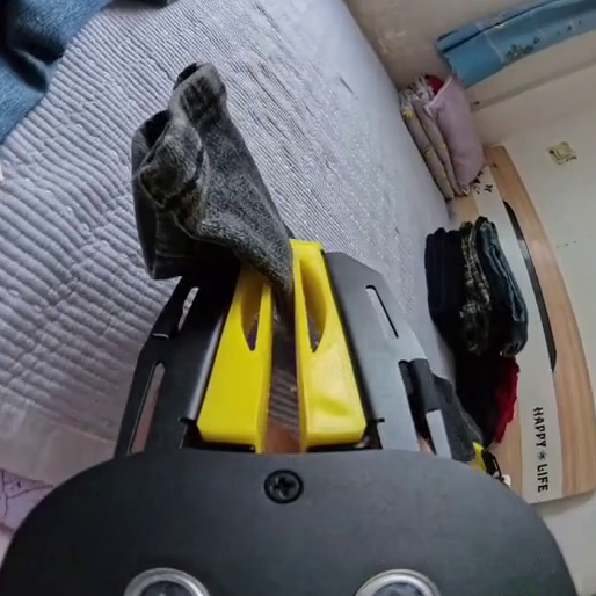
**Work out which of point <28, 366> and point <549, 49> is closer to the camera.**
Point <28, 366>.

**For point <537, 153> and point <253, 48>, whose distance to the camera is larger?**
Point <537, 153>.

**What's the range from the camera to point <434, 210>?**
1629 mm.

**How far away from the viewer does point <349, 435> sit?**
69 mm.

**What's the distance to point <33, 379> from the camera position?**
183 mm.

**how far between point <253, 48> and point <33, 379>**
631 mm.

